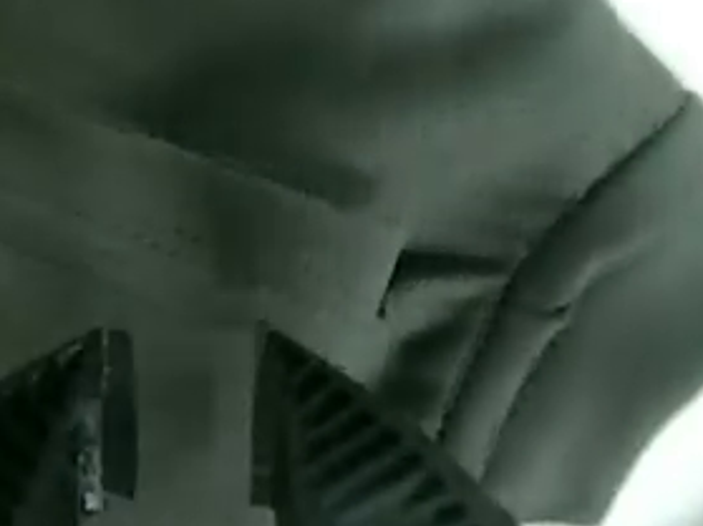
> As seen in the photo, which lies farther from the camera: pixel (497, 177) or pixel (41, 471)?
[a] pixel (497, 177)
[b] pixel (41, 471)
[a]
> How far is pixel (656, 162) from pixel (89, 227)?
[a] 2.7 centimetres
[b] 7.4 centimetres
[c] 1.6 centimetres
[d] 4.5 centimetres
[b]
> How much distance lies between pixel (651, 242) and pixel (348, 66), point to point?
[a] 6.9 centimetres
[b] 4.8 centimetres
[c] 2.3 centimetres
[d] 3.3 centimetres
[b]
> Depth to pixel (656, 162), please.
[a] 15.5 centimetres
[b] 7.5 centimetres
[a]
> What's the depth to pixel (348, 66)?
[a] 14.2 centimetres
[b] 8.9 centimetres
[a]
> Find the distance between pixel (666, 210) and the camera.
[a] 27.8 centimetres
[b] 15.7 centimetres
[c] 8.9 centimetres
[b]
